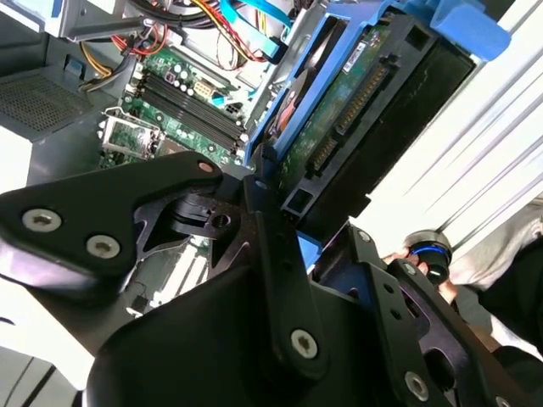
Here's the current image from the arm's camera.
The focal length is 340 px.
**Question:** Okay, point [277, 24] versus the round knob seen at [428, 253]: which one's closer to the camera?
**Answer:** point [277, 24]

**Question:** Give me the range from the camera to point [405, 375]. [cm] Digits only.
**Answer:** 7.0

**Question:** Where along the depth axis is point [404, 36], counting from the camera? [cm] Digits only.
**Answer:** 9.6

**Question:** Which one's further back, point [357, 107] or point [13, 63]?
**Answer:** point [13, 63]

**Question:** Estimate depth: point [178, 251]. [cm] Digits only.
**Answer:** 50.2

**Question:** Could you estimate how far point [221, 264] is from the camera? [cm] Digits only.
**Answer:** 10.6

